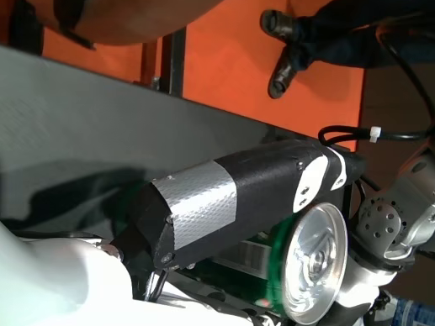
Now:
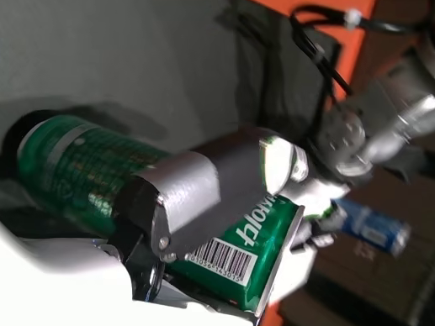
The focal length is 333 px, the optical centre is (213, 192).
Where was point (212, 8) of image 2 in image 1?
[255, 134]
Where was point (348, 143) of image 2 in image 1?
[388, 230]
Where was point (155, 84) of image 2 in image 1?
hidden
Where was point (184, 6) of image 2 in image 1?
[235, 135]
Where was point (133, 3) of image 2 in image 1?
[200, 137]
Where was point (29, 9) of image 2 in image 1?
[132, 149]
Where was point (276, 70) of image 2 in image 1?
hidden
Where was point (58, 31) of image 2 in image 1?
[149, 163]
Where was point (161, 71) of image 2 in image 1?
hidden
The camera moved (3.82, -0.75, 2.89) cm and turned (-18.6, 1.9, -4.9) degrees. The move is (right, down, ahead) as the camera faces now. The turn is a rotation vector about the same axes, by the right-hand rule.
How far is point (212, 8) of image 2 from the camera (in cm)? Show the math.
Same point in image 1: (255, 134)
Lens distortion: small
With the camera's turn undone = (255, 134) rotated by (18.6, -1.9, 4.9) degrees = (258, 16)
Disparity in x = 258 − 212 = 46 px
Pixels from centre = 258 − 213 = 45 px
Depth = (focal length × move right − pixels from centre × move ahead) ÷ disparity = (333 × 3.82 − 45 × 2.89) ÷ 46 = (1272.06 − 130.05) ÷ 46 = 1142.01 ÷ 46 = 24.8 cm
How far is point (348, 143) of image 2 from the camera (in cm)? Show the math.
Same point in image 1: (388, 230)
Lens distortion: small
With the camera's turn undone = (388, 230) rotated by (18.6, -1.9, 4.9) degrees = (376, 136)
Disparity in x = 376 − 348 = 28 px
Pixels from centre = 376 − 213 = 163 px
Depth = (focal length × move right − pixels from centre × move ahead) ÷ disparity = (333 × 3.82 − 163 × 2.89) ÷ 28 = (1272.06 − 471.07) ÷ 28 = 800.99 ÷ 28 = 28.6 cm
